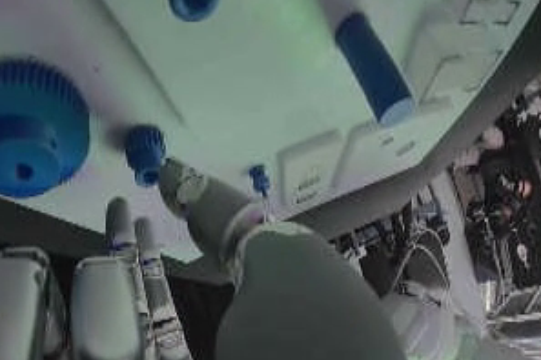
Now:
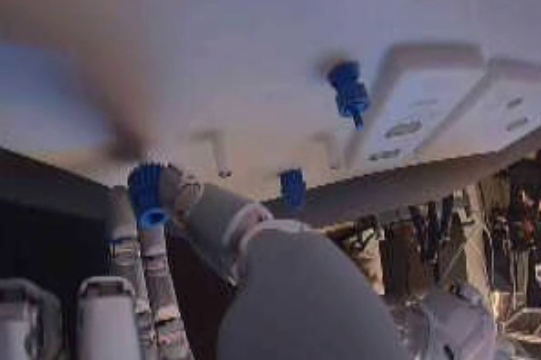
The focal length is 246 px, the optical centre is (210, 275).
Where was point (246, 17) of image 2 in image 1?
[198, 165]
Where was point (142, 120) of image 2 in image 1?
[153, 210]
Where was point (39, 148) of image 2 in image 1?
[97, 226]
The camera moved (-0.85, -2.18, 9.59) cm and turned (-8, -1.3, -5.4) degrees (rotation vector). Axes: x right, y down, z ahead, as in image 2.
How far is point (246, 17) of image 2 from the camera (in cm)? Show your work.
Match in image 1: (198, 165)
Lens distortion: too large to triangulate
Depth by eye: about 5.7 cm
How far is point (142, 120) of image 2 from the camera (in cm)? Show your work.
Match in image 1: (153, 210)
Lens distortion: too large to triangulate
Depth by eye: about 9.6 cm
